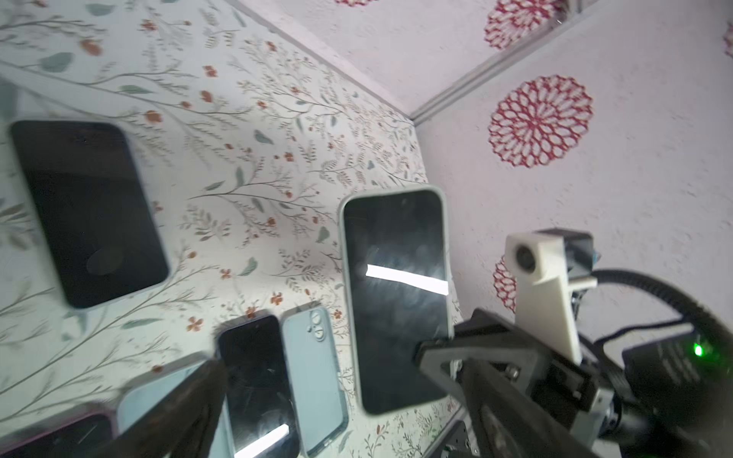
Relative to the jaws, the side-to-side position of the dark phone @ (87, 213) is 20.9 centimeters to the left.
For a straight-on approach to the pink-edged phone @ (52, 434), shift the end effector 19.7 centimeters to the left and 10.8 centimeters down.
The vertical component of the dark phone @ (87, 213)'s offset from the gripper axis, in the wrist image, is 0.2 centimeters up.
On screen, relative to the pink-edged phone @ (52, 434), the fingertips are higher.
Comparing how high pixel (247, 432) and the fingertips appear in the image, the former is lower.
